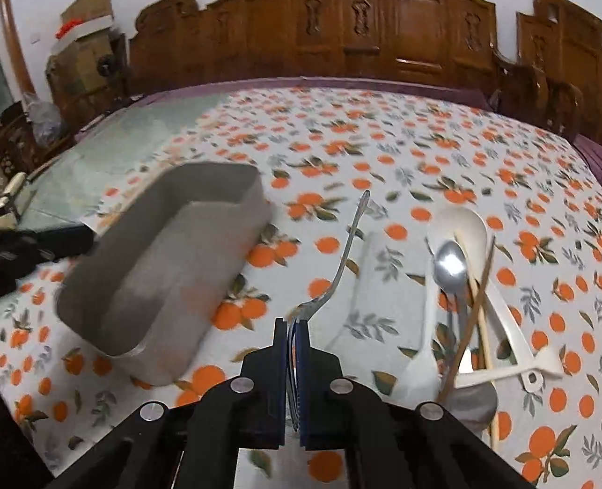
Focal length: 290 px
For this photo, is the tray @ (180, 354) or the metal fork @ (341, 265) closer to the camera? tray
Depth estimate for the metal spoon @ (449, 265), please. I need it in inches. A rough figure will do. 8
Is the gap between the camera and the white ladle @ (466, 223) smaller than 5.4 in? No
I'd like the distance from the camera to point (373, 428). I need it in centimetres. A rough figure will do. 6
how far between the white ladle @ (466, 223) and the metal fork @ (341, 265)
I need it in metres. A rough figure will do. 0.12
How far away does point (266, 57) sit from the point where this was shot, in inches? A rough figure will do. 47
